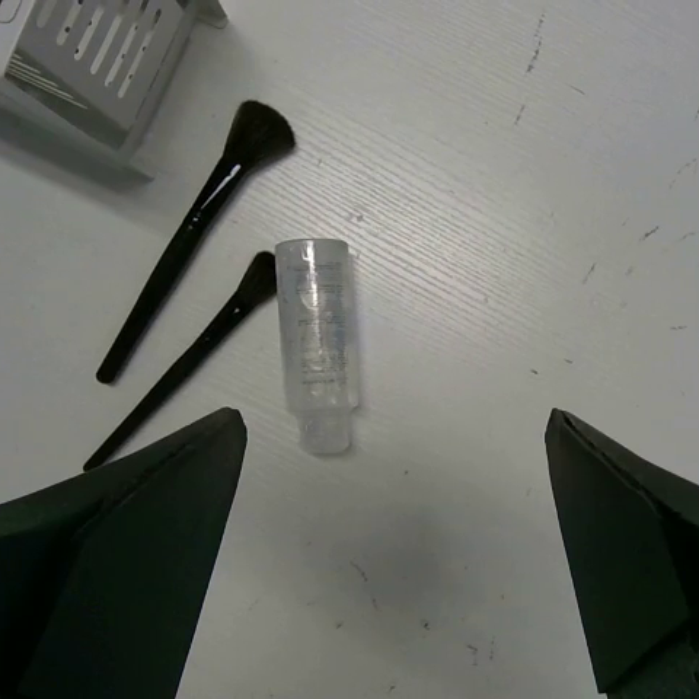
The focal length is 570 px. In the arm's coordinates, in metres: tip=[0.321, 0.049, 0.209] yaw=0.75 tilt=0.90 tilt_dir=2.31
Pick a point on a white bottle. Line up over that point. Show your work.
White bottle: at (312, 268)
Going straight down, the gripper lands at: (402, 389)
Gap right in the image: about -0.048 m
Gap up in the image: about 0.066 m
Image right, in the arm's axes = (cos(yaw), sin(yaw)) = (cos(0.75), sin(0.75)) = (0.732, 0.682)
Image up, in the arm's axes = (-sin(yaw), cos(yaw)) = (-0.682, 0.732)
Move = gap right * image right + gap up * image up = -0.048 * (0.732, 0.682) + 0.066 * (-0.682, 0.732) = (-0.080, 0.016) m
Goal = tip + move = (0.321, 0.049) + (-0.080, 0.016) = (0.241, 0.065) m
Distance to move = sqrt((-0.080)^2 + 0.016^2) = 0.082 m
Lined up before moving (within 0.02 m)? 0.082 >= 0.02, so no
